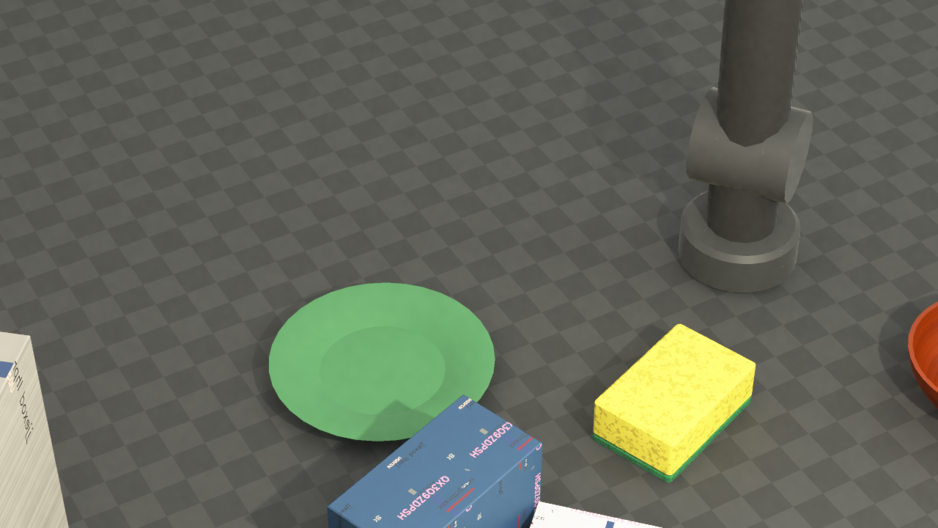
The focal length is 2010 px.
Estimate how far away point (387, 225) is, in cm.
147.3
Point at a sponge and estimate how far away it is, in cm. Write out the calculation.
Pixel: (673, 402)
Edge pixels: (619, 455), (726, 348)
Size in the image = √((726 − 619)² + (455 − 348)²) = 151 px
True size ≈ 10.2 cm
Depth = focal length × true size / size in the image = 2010 × 10.2 / 151 = 135.8 cm
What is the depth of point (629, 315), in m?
1.400
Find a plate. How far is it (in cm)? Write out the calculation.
Pixel: (379, 360)
Edge pixels: (269, 368), (494, 355)
Size in the image = √((494 − 269)² + (368 − 355)²) = 225 px
True size ≈ 15.1 cm
Depth = focal length × true size / size in the image = 2010 × 15.1 / 225 = 134.9 cm
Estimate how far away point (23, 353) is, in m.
1.136
